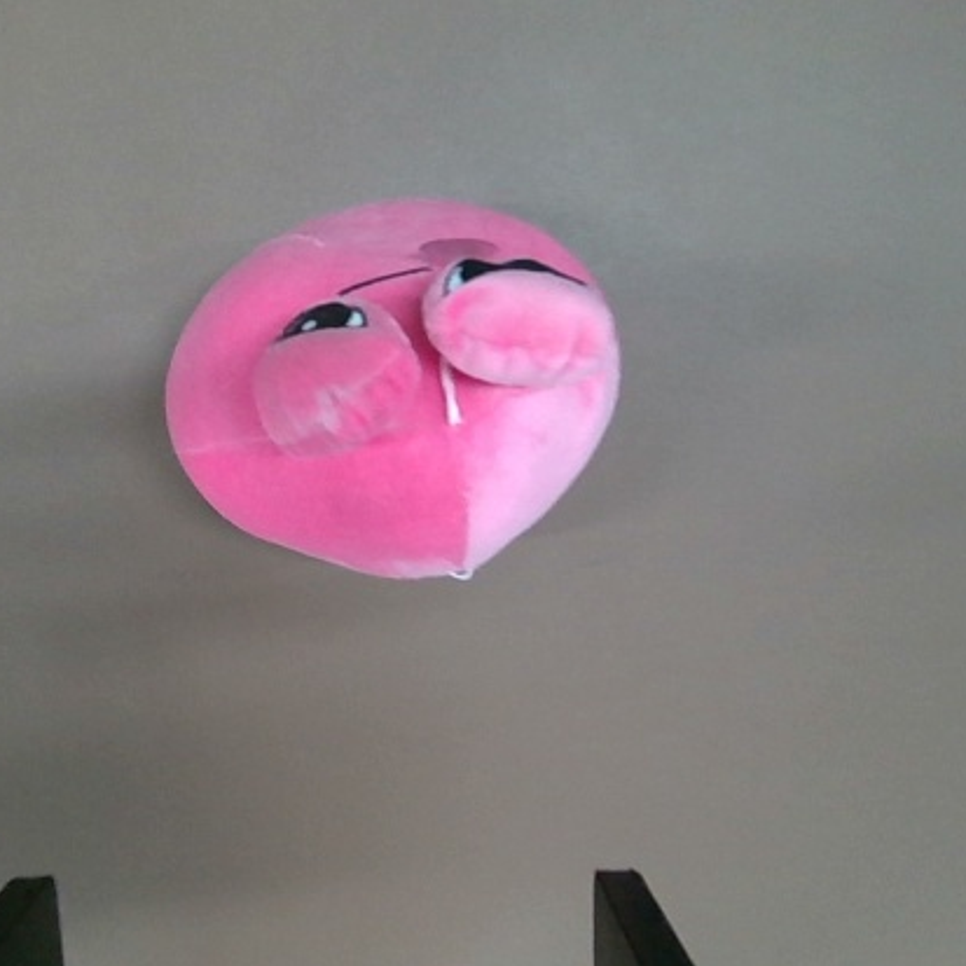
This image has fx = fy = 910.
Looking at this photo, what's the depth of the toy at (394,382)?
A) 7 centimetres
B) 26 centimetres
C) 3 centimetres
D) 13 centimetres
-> B
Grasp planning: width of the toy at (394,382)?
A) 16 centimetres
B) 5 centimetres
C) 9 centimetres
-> A
